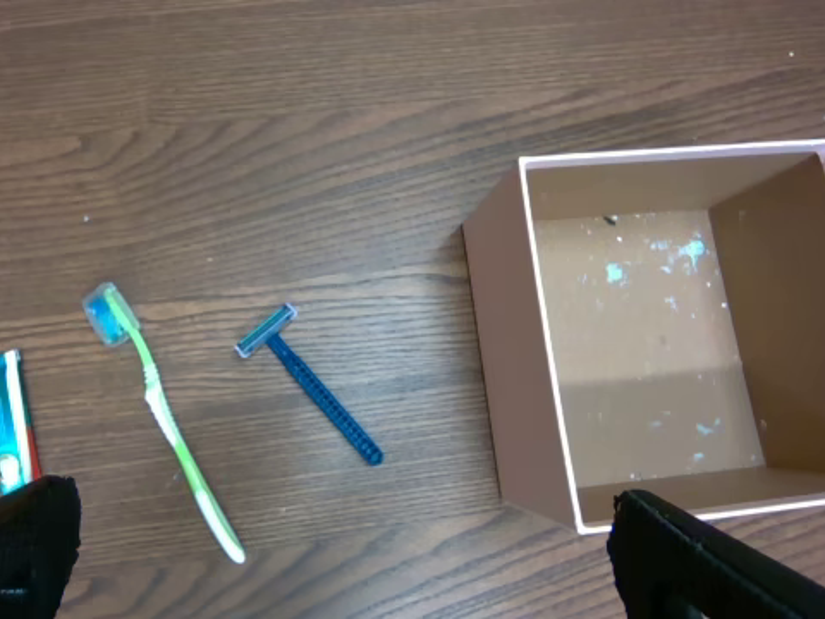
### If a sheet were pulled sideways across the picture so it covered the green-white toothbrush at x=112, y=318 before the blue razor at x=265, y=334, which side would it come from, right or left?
left

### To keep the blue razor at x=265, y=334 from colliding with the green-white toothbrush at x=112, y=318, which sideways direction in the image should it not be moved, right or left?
left

